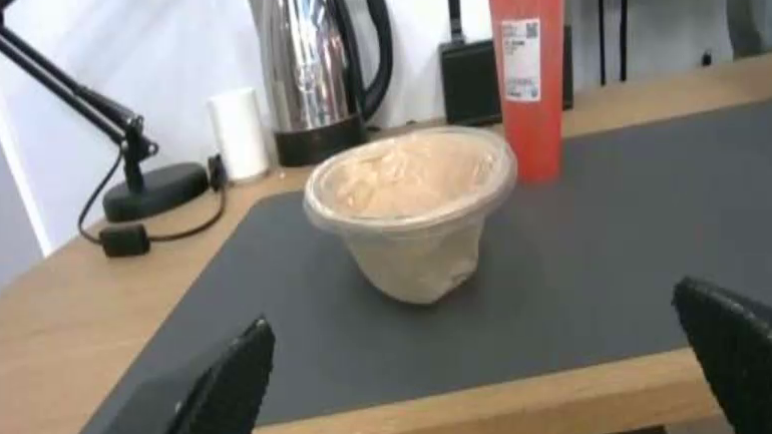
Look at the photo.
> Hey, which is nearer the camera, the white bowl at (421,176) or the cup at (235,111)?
the white bowl
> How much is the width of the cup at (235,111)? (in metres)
0.063 m
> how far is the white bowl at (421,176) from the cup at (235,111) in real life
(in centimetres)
39.4 cm
